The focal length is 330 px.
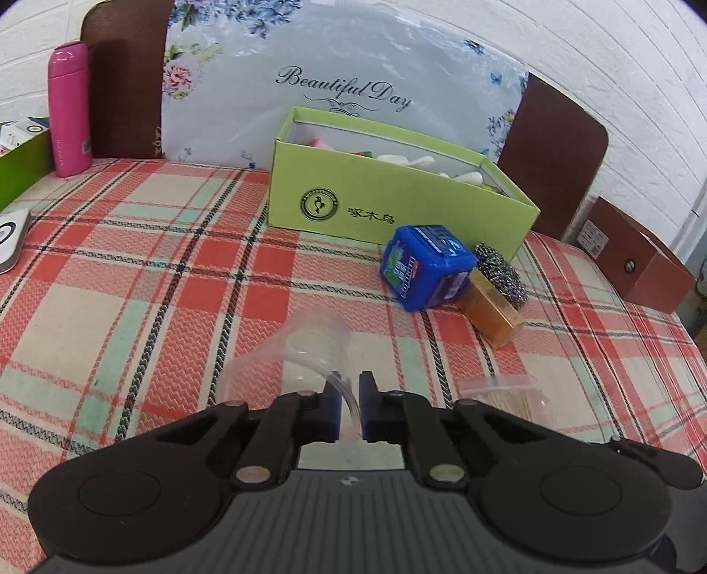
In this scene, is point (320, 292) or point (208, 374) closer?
point (208, 374)

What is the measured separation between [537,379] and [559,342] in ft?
0.27

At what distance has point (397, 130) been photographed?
391 millimetres

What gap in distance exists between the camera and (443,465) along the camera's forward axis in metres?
0.06

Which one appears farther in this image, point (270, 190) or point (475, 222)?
point (475, 222)

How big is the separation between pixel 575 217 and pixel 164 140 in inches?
28.70

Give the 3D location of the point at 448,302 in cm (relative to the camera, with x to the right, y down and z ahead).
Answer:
(9.1, 0.3, 29.2)

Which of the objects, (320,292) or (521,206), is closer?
(320,292)

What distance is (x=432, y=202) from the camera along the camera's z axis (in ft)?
0.98

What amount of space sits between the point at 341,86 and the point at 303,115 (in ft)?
0.21

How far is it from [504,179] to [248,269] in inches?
13.06

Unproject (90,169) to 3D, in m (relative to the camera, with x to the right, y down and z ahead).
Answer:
(-0.378, -0.189, 0.342)

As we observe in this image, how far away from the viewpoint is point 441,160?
0.42m

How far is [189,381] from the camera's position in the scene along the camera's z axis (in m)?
0.18

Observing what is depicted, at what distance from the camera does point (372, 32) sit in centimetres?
30.4

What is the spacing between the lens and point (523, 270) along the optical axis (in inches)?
15.24

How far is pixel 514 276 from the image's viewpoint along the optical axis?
302 millimetres

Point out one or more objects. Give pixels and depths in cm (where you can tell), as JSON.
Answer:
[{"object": "lime-green open cardboard box", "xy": [389, 199], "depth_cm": 29.7}, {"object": "clear plastic cup", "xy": [305, 353]}]
